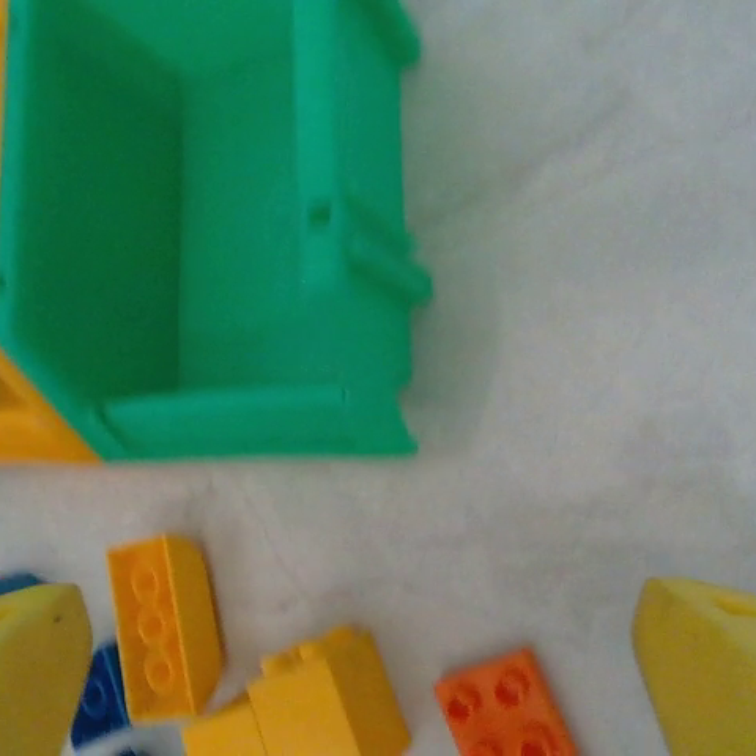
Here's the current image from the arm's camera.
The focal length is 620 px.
1. If the wrist camera were rolled a half turn about its viewing axis before the shot, which side of the orange brick at pixel <500, 707> would the yellow brick at pixel <166, 622> appear on, right or left?
right
2. If the yellow brick at pixel <166, 622> is the target, is a rightward correction in the camera view the wrong move?
yes
